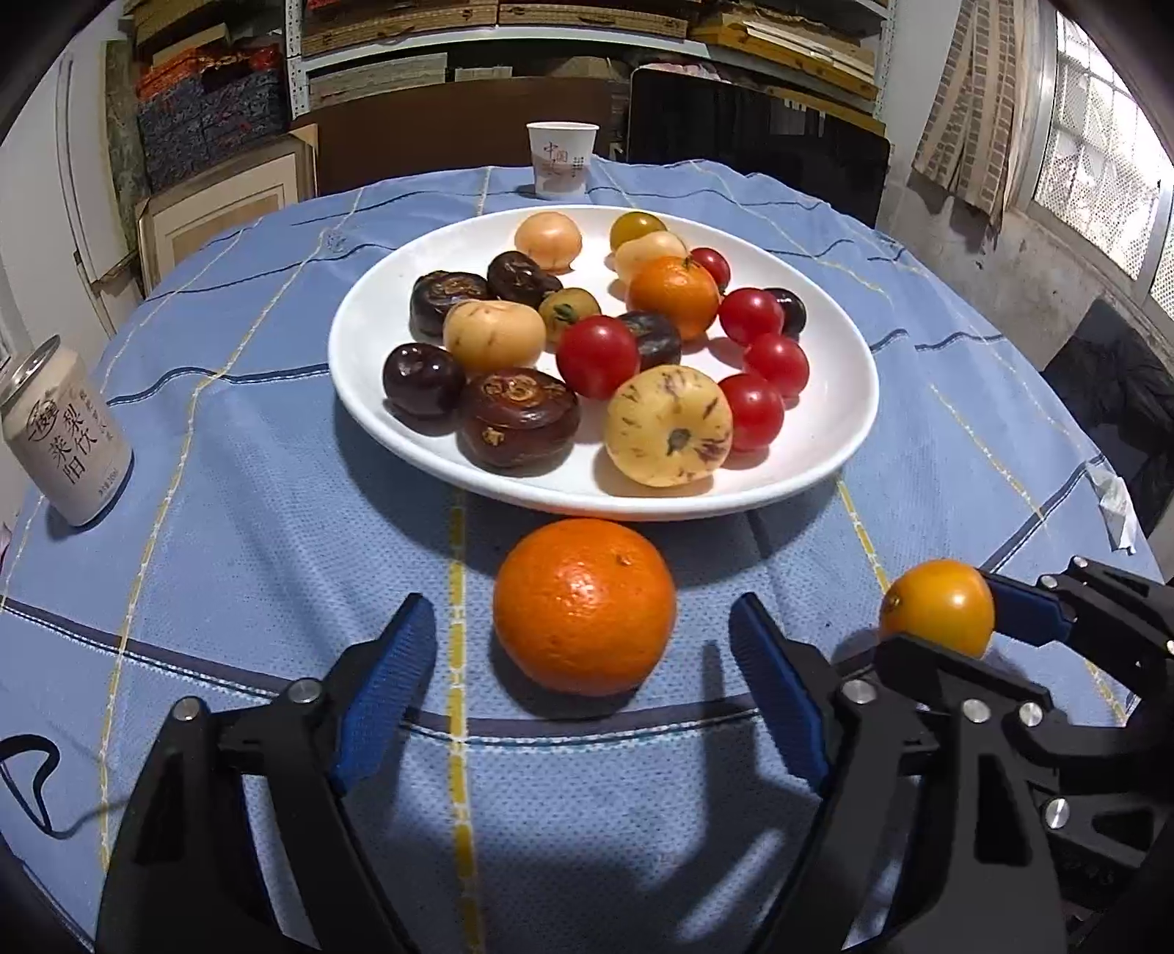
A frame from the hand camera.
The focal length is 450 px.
If the items were listed from top to bottom as they appear in the image, would the paper cup come before the orange at pixel column 585, row 597?
[1] no
[2] yes
[2]
If the image is revealed gradually from the bottom up, which of the orange at pixel column 585, row 597 or the paper cup appears first?
[1] the paper cup
[2] the orange
[2]
In a depth map where nearer surfaces are rendered brighter, which of the orange at pixel column 585, row 597 or the paper cup would appear brighter?
[1] the paper cup
[2] the orange
[2]
Which half of the frame is the better place to drop a tool that must not touch the part of the white plate at pixel column 833, row 415, left or right?
[1] left
[2] right
[1]
